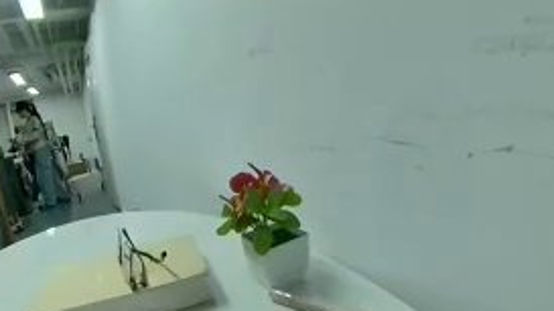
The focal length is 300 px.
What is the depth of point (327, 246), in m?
0.450
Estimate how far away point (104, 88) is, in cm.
215.3
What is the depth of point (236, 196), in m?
0.373
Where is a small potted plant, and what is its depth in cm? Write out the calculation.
Position in the image: (258, 208)
Edge pixels: (229, 179), (306, 269)
Span in the image = √((306 − 229)² + (269 − 179)²) = 118 px
Physical span ≈ 15.2 cm
Distance = focal length × physical span ÷ span in the image = 300 × 15.2 ÷ 118 = 38.6 cm
